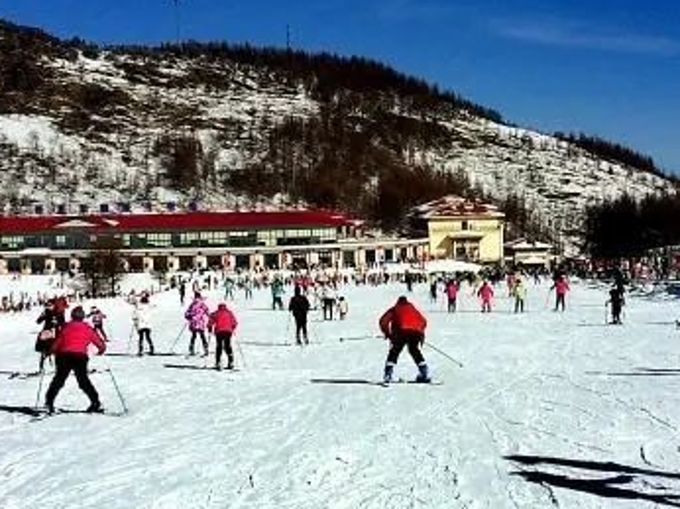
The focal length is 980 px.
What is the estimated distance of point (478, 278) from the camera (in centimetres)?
5905

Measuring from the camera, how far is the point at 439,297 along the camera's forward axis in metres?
44.4

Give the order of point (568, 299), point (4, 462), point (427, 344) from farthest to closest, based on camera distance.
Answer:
1. point (568, 299)
2. point (427, 344)
3. point (4, 462)

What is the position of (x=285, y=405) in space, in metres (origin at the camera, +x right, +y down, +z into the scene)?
(-0.66, 1.88, 12.12)

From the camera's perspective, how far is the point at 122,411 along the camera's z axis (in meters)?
12.1

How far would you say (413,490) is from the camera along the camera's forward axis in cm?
737

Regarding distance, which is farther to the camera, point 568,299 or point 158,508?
point 568,299

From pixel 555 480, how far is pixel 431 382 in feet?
20.6

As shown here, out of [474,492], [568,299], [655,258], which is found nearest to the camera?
[474,492]

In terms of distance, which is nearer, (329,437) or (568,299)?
(329,437)

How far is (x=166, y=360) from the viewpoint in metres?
19.0

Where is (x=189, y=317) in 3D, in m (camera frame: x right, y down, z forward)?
(-2.93, 1.25, 19.28)

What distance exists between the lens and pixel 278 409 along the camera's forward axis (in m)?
11.8

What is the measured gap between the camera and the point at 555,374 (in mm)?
14429

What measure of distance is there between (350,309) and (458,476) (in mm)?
30398

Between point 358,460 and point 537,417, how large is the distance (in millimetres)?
2792

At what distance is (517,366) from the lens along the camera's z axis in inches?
614

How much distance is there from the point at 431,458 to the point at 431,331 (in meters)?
15.8

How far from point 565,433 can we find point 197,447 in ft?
11.8

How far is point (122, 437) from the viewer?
1028 cm

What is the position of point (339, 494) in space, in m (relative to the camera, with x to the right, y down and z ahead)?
(0.00, 1.81, 7.35)

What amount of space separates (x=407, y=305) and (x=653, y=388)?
11.2 feet

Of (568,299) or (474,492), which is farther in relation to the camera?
(568,299)
